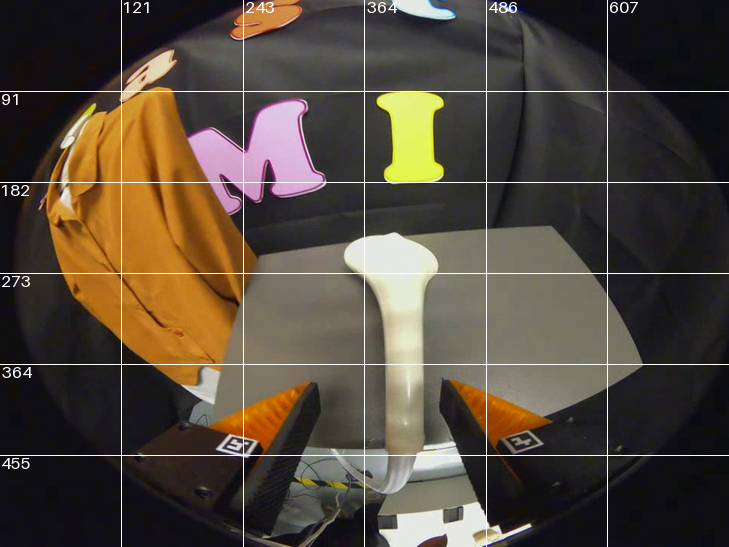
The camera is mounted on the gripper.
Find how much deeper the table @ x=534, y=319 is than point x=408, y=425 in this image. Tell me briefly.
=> Just about 7.0cm.
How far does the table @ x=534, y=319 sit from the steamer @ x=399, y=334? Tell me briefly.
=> approx 15.8cm
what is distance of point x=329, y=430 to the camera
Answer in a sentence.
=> It's 18.1cm away.
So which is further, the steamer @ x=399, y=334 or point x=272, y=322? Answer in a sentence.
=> It would be point x=272, y=322.
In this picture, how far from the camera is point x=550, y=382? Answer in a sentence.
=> It's roughly 17.1cm from the lens.
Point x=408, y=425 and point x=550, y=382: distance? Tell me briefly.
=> approx 15.2cm
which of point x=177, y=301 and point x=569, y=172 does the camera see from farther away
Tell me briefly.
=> Probably point x=569, y=172.
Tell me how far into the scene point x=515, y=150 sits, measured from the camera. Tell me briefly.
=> About 60.4cm from the camera.
